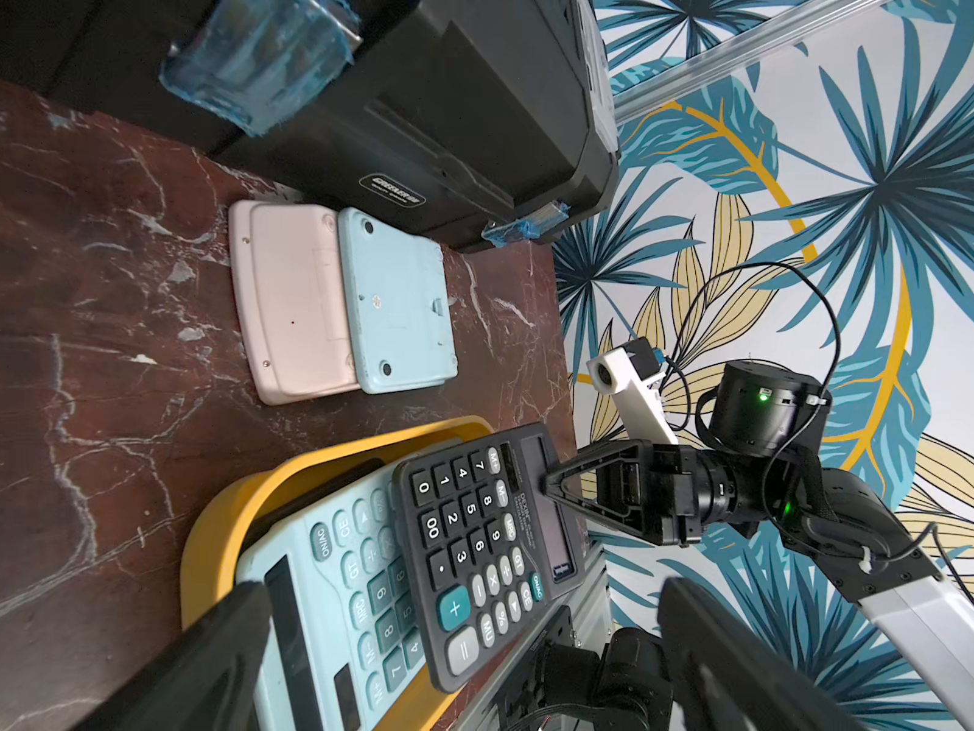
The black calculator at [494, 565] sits 180 millimetres from the gripper's fingertips.
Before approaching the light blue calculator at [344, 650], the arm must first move 61 millimetres left and 129 millimetres down.
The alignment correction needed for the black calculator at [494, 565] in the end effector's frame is 20 millimetres right and 136 millimetres down.
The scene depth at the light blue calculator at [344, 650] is 209 millimetres.
